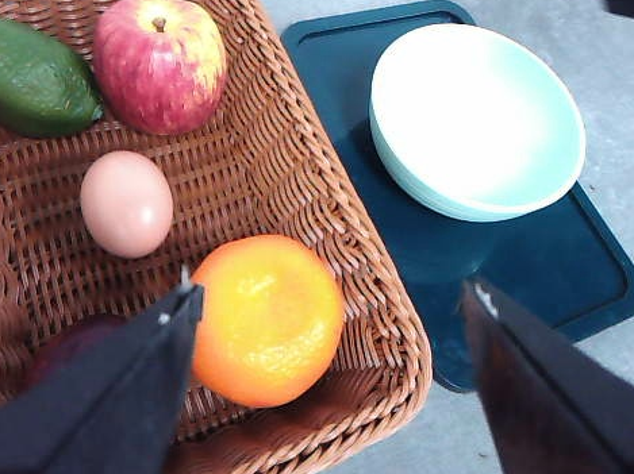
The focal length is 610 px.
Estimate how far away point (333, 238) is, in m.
0.318
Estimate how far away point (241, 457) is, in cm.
25.3
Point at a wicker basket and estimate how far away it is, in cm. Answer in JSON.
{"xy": [6, 268], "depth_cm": 30.4}
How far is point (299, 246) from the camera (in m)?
0.295
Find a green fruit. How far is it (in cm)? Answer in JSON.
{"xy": [3, 68], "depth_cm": 30.7}
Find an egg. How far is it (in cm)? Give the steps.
Position in the image: (126, 199)
Endpoints: (126, 151), (126, 257)
Size in pixels = 257 − 151 = 106 px
Actual size ≈ 5.5 cm
Depth = focal length × actual size / size in pixels = 610 × 5.5 / 106 = 31.7 cm
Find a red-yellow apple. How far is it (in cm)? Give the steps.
Position in the image: (160, 64)
Endpoints: (93, 66), (225, 66)
Size in pixels = 225 − 93 = 132 px
Actual size ≈ 6.8 cm
Depth = focal length × actual size / size in pixels = 610 × 6.8 / 132 = 31.4 cm
